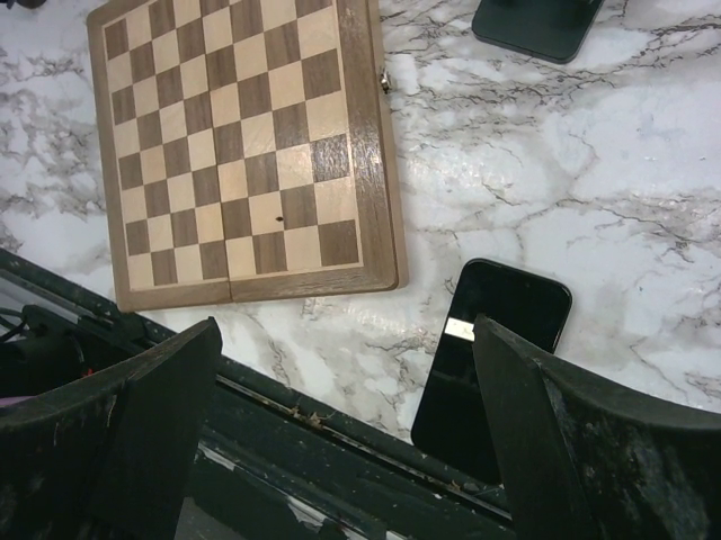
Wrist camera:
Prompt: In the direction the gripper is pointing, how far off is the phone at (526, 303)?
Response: 8.5 centimetres

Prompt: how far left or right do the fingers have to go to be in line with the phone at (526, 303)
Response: 11.1 centimetres right

